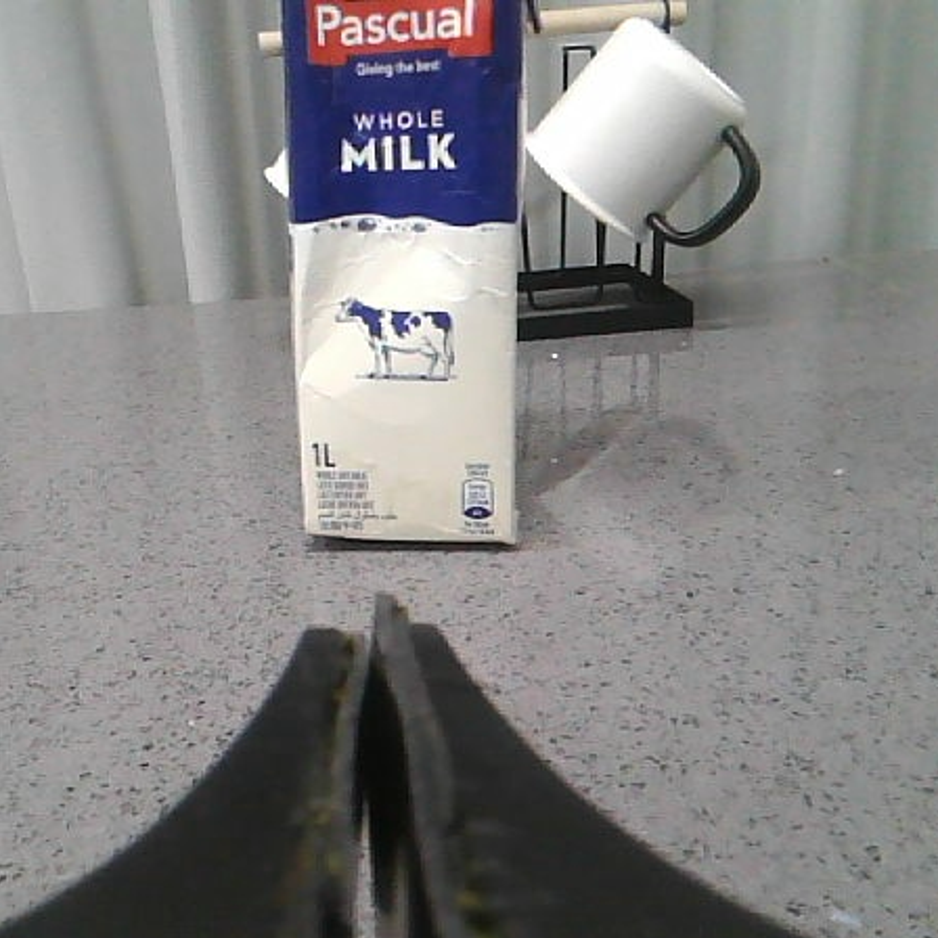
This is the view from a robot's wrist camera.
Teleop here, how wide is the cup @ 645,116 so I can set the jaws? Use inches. roughly 4.5 in
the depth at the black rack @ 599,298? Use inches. roughly 25.5 in
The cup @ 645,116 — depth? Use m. roughly 0.534 m
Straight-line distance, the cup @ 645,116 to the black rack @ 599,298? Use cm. roughly 13.6 cm
